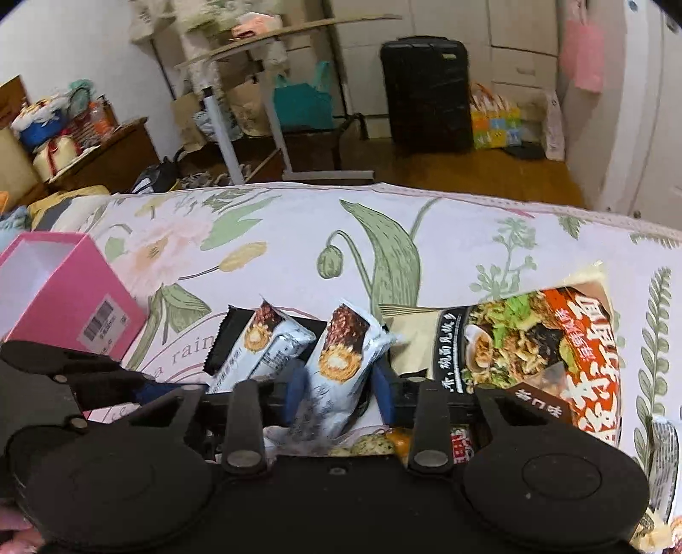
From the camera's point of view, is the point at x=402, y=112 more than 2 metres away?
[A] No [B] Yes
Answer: A
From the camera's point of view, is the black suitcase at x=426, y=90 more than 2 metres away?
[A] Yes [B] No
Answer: B
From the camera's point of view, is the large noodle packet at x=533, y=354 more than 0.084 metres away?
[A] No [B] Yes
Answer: B
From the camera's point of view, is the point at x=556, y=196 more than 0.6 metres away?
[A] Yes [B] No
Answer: A
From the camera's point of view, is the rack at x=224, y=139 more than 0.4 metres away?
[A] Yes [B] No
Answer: A
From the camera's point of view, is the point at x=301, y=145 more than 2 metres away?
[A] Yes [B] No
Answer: B
